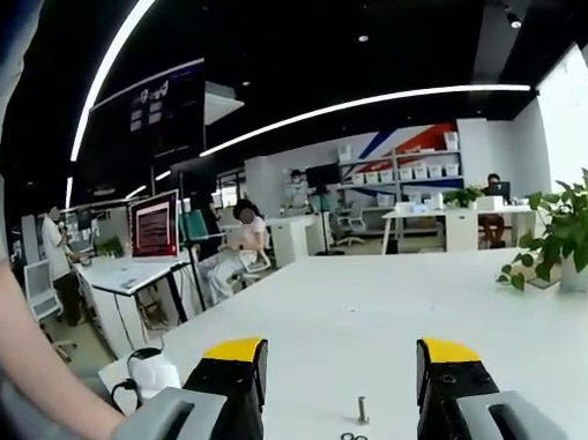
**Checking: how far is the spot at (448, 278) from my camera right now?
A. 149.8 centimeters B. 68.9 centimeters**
B.

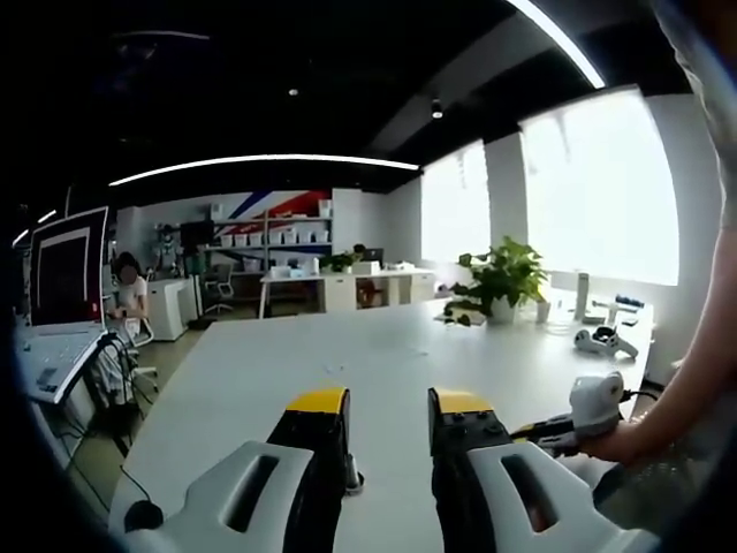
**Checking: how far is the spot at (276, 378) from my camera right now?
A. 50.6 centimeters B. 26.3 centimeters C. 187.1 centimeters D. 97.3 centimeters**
A.

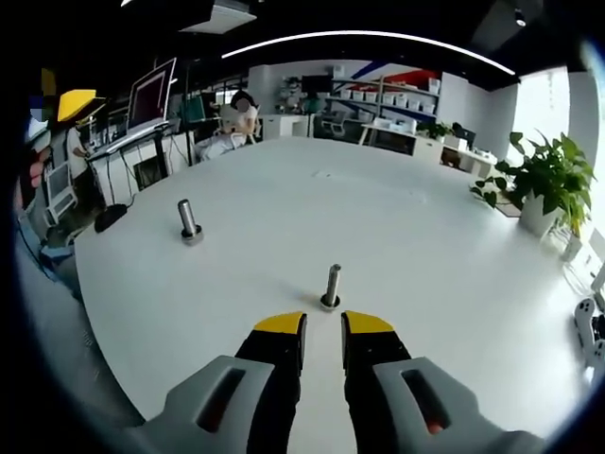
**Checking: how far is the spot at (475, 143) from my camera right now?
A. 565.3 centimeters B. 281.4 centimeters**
B.

